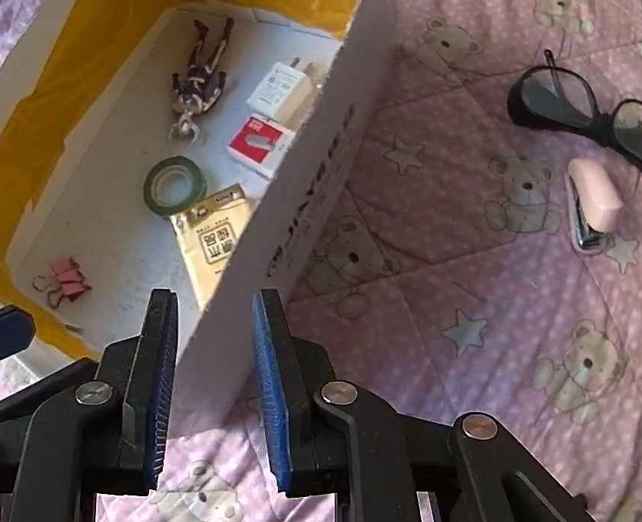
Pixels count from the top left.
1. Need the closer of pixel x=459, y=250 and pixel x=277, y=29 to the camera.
pixel x=459, y=250
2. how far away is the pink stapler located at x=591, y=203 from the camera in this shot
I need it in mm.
about 259 mm
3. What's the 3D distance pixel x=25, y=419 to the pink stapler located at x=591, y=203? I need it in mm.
about 300 mm
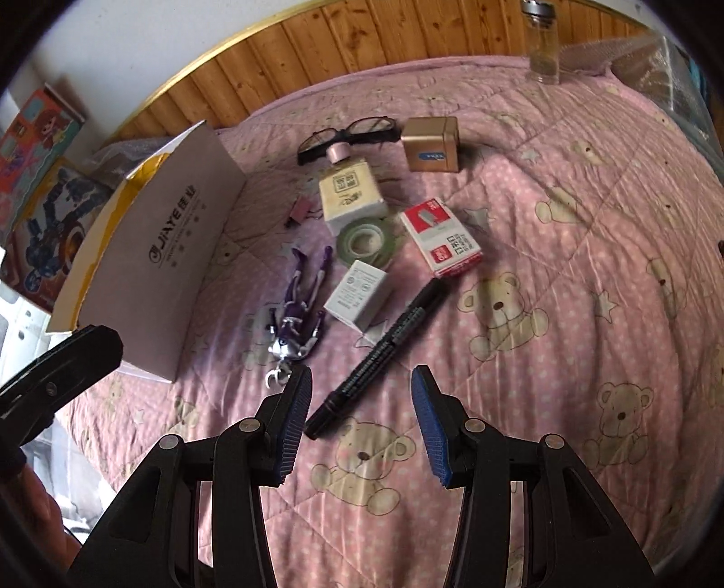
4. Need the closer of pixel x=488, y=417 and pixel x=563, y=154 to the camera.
pixel x=488, y=417
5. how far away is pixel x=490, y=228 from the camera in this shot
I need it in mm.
about 204 mm
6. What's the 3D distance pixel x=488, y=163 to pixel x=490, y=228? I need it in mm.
about 90 mm
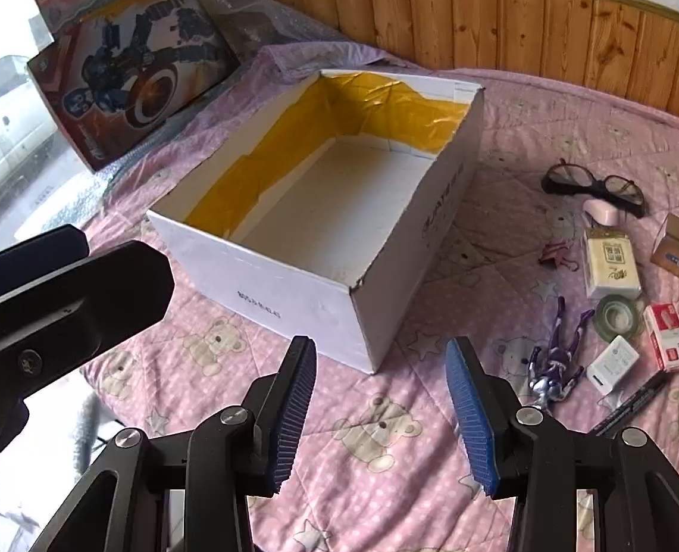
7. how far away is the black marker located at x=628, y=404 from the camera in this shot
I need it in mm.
about 216 mm
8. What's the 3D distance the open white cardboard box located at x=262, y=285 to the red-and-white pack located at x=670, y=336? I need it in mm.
about 364 mm
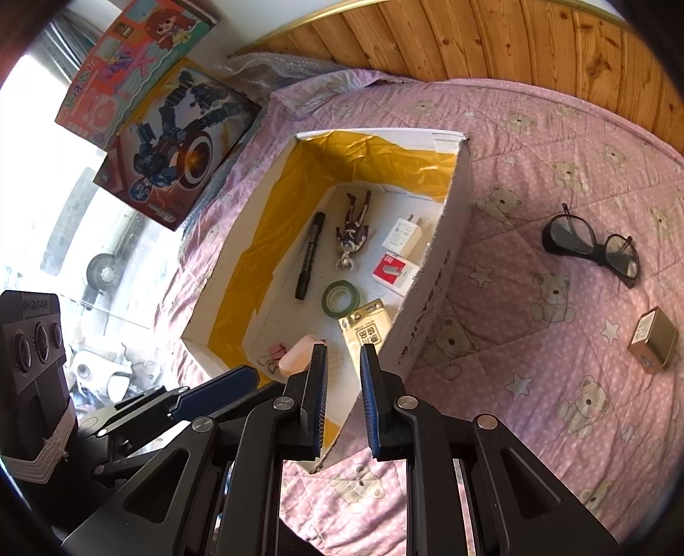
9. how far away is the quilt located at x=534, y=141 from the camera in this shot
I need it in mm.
about 276 mm
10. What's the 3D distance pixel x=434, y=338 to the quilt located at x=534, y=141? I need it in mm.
about 339 mm
